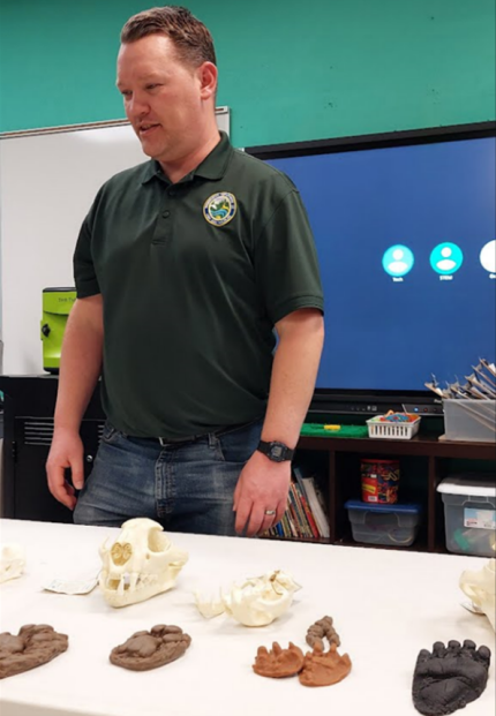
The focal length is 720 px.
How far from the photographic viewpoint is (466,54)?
2535 mm

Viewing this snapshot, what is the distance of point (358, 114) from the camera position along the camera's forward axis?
268 cm

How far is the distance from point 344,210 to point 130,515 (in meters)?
1.68

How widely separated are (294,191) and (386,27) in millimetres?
1732

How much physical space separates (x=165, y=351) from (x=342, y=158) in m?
1.62

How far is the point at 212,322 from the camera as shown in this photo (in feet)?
3.89

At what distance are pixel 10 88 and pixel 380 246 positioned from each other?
1839mm

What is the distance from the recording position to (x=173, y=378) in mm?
1190

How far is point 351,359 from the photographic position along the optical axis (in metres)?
2.60

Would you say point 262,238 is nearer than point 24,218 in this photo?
Yes

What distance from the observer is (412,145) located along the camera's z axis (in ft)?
8.16

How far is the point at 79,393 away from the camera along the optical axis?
133 cm

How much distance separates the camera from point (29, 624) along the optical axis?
0.74m

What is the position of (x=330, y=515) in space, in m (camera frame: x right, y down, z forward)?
(0.27, 0.52, 2.40)

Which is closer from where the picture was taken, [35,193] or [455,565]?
[455,565]

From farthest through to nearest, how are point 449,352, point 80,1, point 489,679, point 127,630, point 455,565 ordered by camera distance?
point 80,1
point 449,352
point 455,565
point 127,630
point 489,679

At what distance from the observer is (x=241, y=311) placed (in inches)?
47.6

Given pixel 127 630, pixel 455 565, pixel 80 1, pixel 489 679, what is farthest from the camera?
pixel 80 1

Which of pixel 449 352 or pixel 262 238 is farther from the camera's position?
pixel 449 352

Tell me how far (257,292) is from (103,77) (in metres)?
2.22

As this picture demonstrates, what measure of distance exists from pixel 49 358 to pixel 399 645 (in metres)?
2.27

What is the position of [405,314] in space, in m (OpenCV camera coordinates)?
(0.55, -0.15, 2.52)

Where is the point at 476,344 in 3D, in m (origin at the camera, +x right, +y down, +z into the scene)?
(0.77, -0.05, 2.44)
